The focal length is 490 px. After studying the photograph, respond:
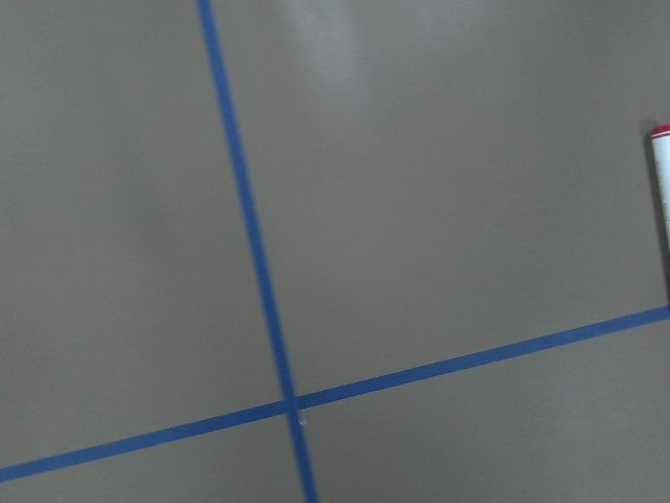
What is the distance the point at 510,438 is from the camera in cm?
35.4

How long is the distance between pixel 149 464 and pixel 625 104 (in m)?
0.42

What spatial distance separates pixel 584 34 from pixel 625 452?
305 mm

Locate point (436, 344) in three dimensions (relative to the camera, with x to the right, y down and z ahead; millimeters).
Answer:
(72, 64, 346)

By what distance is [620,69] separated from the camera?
0.34 metres

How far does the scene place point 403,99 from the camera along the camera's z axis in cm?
33.6

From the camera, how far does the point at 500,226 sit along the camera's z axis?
34.4 cm

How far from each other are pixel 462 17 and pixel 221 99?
175 mm

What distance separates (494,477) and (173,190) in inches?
12.14

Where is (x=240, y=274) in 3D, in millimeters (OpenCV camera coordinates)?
(-66, 14, 337)

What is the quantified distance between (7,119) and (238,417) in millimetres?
256

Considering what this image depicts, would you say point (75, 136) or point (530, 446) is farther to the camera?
point (530, 446)

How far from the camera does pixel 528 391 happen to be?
35.2 centimetres

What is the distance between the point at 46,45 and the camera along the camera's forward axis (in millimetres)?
324

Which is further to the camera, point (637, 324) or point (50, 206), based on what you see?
point (637, 324)

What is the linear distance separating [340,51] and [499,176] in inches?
5.53

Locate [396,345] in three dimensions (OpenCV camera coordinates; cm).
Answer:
(4.3, 6.5, 34.4)

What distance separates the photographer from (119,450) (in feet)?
1.11

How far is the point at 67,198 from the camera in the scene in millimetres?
329

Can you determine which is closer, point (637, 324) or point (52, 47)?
point (52, 47)

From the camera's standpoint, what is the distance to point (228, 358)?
0.34 meters
